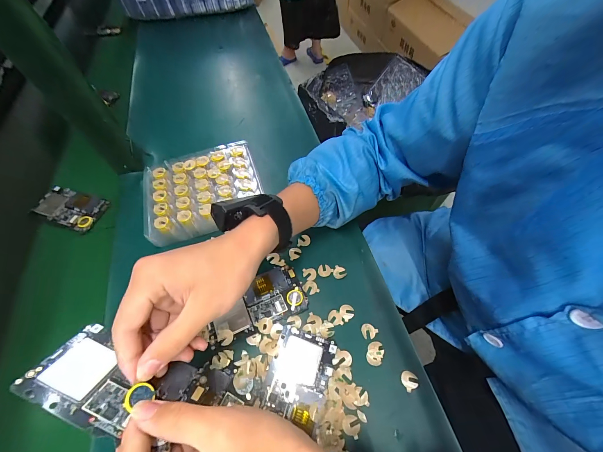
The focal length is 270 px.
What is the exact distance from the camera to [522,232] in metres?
0.227

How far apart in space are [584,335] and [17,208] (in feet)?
4.847

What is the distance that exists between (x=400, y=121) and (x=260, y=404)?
35.5cm

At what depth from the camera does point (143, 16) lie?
2.509ft

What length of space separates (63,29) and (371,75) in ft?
4.755

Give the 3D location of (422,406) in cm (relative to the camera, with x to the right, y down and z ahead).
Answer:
(12.7, 19.1, 28.0)

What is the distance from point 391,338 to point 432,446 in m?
0.104

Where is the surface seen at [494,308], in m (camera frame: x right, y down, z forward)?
(0.195, 0.084, 0.268)

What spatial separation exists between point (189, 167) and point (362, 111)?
51.3 centimetres

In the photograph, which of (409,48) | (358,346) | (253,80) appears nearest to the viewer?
(358,346)

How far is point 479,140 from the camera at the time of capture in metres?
0.227

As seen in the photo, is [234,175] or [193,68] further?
[193,68]

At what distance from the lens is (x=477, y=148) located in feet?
0.768

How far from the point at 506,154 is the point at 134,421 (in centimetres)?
35.1

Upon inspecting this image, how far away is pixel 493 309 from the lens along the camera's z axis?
270 mm

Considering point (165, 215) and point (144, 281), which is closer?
point (144, 281)

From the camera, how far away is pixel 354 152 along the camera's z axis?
34.7 cm

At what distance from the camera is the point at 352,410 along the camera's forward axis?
27.6 cm

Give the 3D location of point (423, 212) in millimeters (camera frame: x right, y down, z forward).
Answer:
(259, -28, 564)

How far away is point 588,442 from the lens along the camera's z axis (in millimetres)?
236

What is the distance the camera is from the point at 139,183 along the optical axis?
44.0cm

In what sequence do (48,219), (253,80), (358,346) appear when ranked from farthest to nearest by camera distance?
(253,80), (48,219), (358,346)
